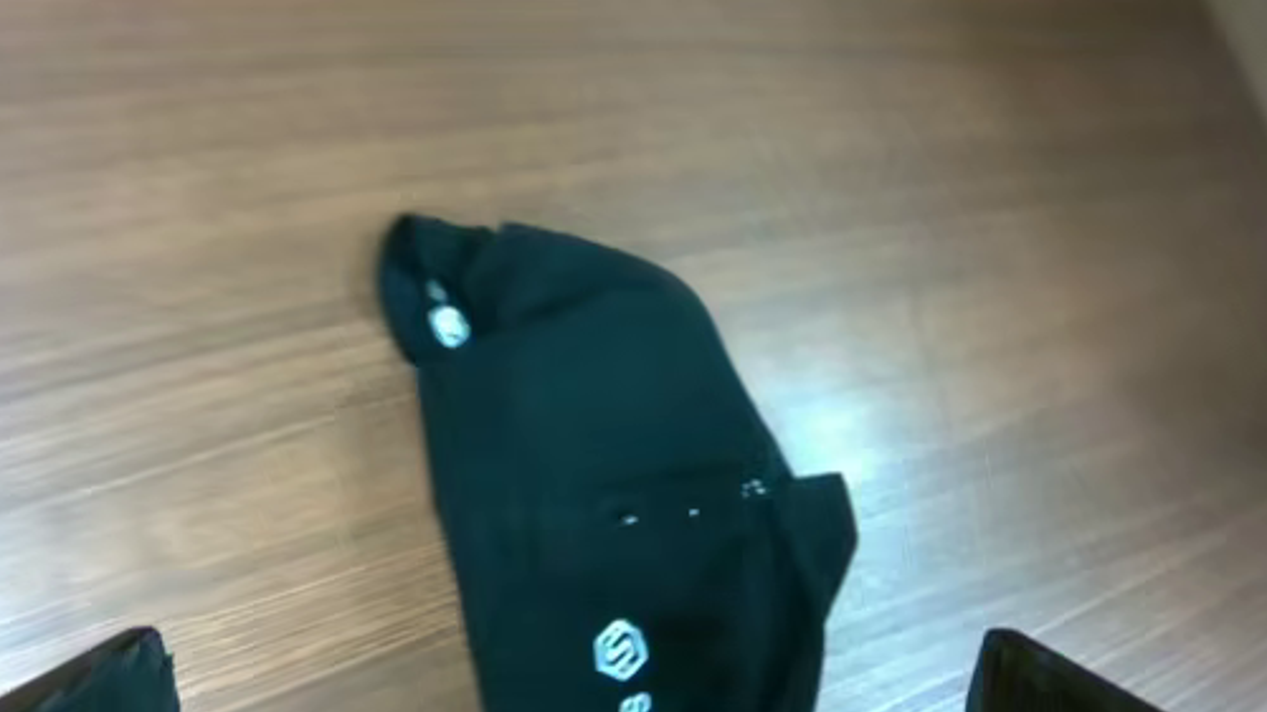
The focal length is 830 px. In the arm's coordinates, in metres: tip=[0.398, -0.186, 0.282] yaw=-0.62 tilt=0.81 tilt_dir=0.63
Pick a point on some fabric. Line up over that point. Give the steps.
Fabric: pixel (647, 551)
Where the gripper would land: (360, 640)
Error right in the image ≈ 0.111 m
Error up in the image ≈ 0.039 m
Image right, in the arm's axes = (cos(yaw), sin(yaw)) = (cos(-0.62), sin(-0.62)) = (0.814, -0.581)
Image up, in the arm's axes = (-sin(yaw), cos(yaw)) = (0.581, 0.814)
Move = error right * image right + error up * image up = 0.111 * (0.814, -0.581) + 0.039 * (0.581, 0.814) = (0.113, -0.033) m
Target = tip + move = (0.398, -0.186) + (0.113, -0.033) = (0.511, -0.219) m
Length of the move = sqrt(0.113^2 + (-0.033)^2) = 0.118 m
Already lined up (within 0.02 m)? 0.118 >= 0.02, so no
